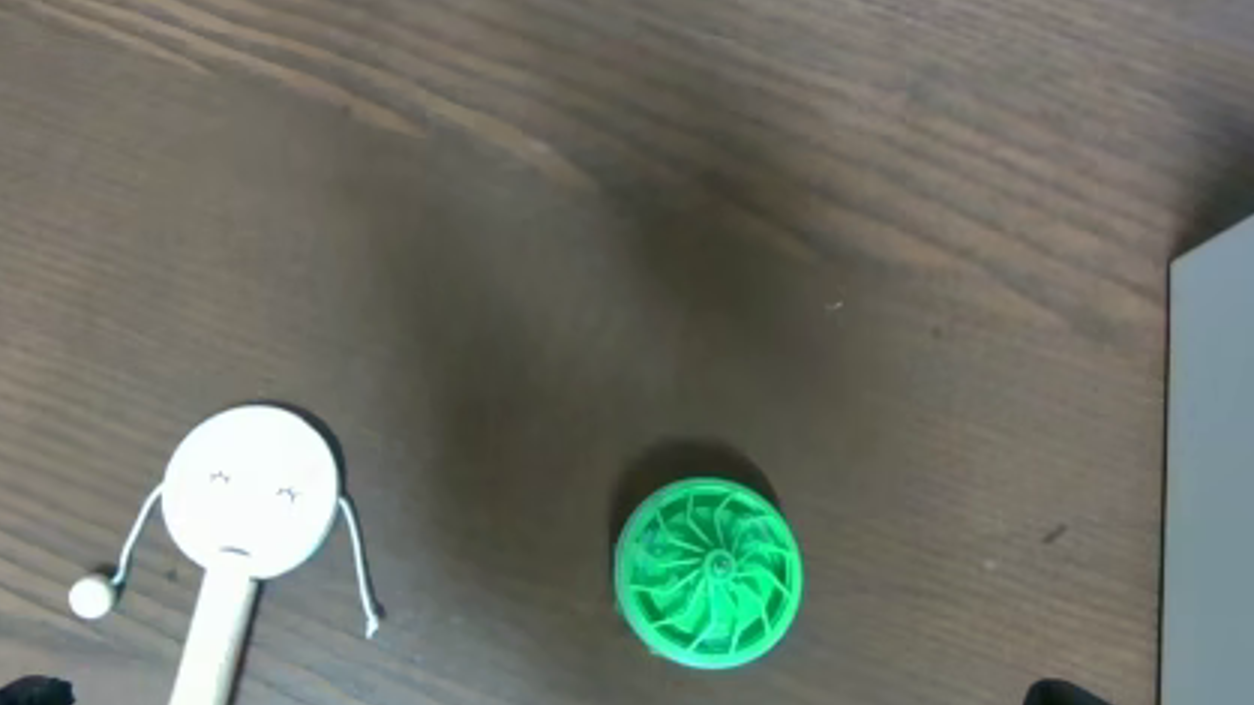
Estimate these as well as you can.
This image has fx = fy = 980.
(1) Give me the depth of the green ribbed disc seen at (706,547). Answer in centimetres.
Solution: Roughly 26.6 cm.
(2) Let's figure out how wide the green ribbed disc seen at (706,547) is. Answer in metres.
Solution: Roughly 0.050 m.
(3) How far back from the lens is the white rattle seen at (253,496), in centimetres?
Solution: Roughly 28.2 cm.
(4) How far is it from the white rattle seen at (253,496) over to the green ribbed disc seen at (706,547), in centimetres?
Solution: Roughly 13.0 cm.
